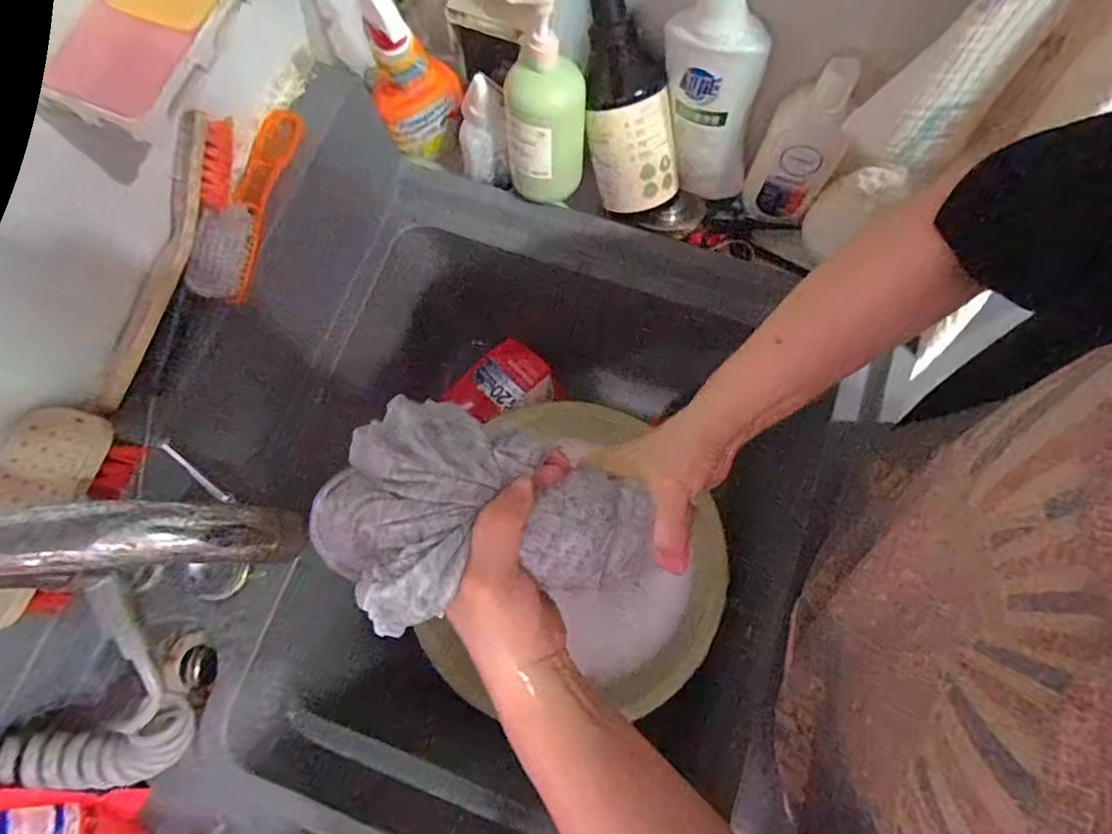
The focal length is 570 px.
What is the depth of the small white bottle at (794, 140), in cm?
56.7
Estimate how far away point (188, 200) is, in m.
0.442
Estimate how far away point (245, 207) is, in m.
0.474
